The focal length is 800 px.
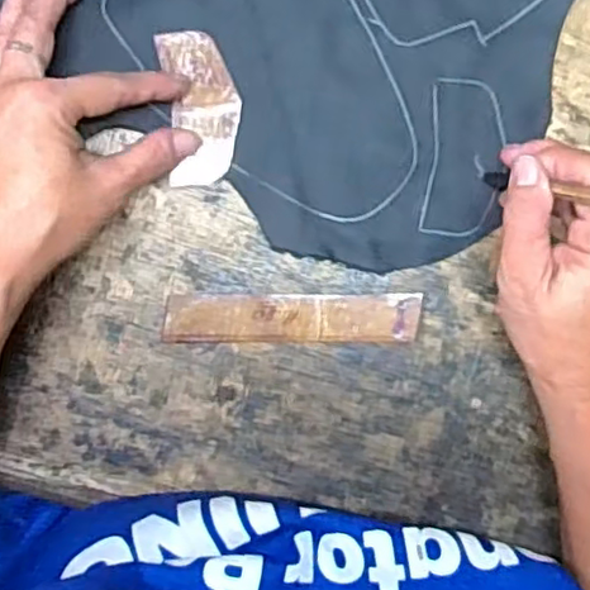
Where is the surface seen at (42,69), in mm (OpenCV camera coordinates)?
(-113, -101, 360)

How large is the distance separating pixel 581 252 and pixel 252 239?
15.4cm

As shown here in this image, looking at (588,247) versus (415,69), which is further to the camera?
(415,69)

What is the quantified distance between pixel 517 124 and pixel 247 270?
0.150 m

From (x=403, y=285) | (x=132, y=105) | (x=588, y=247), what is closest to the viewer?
(x=588, y=247)

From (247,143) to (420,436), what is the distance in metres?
0.169

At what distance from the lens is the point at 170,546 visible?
340 millimetres

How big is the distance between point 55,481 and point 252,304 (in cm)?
13.8

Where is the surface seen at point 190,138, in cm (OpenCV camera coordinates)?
(-5.0, -7.4, 38.3)

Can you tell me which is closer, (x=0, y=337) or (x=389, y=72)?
(x=0, y=337)

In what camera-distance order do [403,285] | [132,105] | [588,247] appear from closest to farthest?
1. [588,247]
2. [132,105]
3. [403,285]

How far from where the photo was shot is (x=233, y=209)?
39.5cm

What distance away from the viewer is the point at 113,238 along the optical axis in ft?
1.301

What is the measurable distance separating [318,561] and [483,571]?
6.7cm

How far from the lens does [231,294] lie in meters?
0.397

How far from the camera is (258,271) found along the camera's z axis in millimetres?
398

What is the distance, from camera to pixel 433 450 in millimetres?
403

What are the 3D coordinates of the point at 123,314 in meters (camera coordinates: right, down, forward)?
(-0.085, 0.010, 0.398)

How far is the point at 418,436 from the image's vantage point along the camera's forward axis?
40.3cm

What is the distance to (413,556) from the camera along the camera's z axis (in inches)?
12.74

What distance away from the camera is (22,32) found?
13.97 inches

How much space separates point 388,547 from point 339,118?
0.201m
